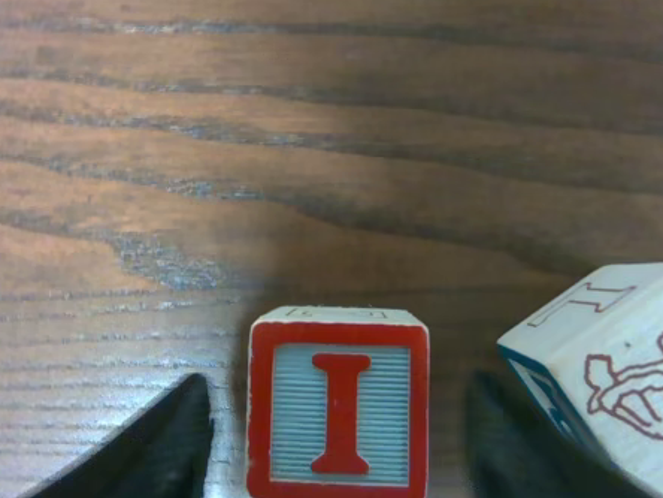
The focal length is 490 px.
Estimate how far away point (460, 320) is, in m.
0.109
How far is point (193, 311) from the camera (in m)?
0.112
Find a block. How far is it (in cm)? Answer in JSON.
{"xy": [338, 394], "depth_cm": 8.3}
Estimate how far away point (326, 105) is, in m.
0.115
